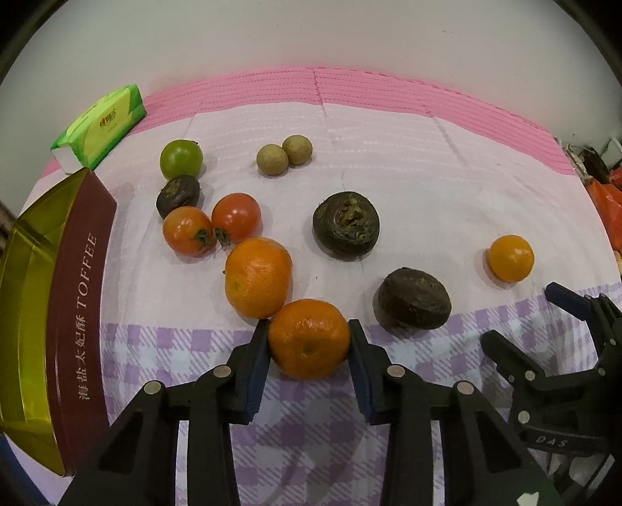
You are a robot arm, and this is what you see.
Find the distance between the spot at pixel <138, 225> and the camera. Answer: The depth is 15.5 cm.
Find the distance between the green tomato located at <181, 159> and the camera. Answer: The depth is 15.2 cm.
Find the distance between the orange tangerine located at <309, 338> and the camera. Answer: The depth is 9.5 cm.
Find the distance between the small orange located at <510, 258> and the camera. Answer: The depth is 12.4 cm.
